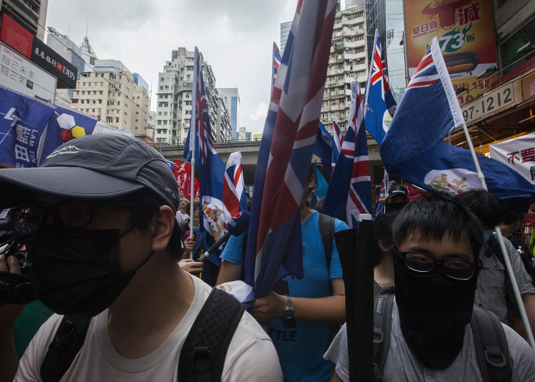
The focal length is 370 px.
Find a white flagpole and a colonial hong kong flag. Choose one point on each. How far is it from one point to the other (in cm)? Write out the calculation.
White flagpole: at (194, 147), depth ≈ 219.9 cm
Colonial hong kong flag: at (206, 163), depth ≈ 224.3 cm
Offset across the image ≈ 11.3 cm
Depth offset = 224.3 - 219.9 = 4.4 cm
Total distance = sqrt(offset across the image^2 + depth offset^2) = sqrt(11.3^2 + 4.4^2) = 12.1 cm
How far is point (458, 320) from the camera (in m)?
0.998
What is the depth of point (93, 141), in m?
0.887
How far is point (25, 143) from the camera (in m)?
2.462
